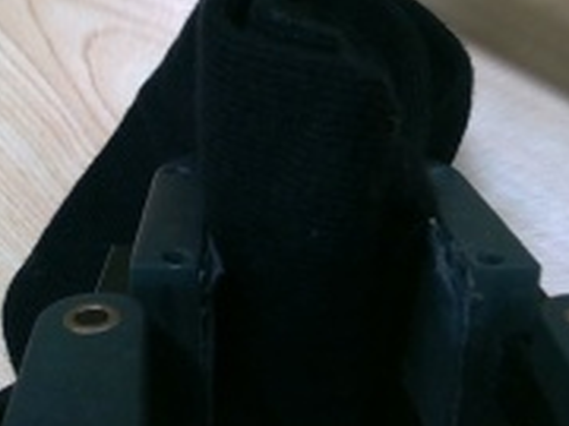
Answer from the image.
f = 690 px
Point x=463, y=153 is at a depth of fourteen centimetres.
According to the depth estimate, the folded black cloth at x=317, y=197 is eight centimetres from the camera.
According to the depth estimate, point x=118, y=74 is seventeen centimetres from the camera.
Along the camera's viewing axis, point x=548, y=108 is fourteen centimetres out.
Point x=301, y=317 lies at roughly eight centimetres from the camera.
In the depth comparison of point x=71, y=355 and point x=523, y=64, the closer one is point x=71, y=355.
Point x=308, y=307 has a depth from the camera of eight centimetres.
